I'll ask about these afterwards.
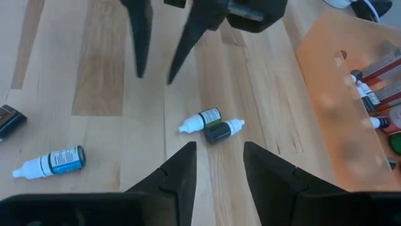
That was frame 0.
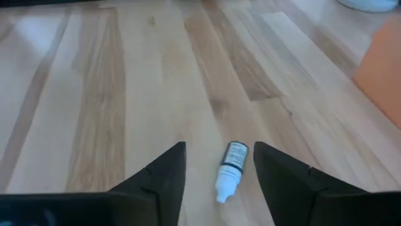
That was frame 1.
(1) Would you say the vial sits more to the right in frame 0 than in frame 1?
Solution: no
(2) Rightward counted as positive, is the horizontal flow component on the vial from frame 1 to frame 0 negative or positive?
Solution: negative
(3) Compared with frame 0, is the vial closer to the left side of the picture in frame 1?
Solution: no
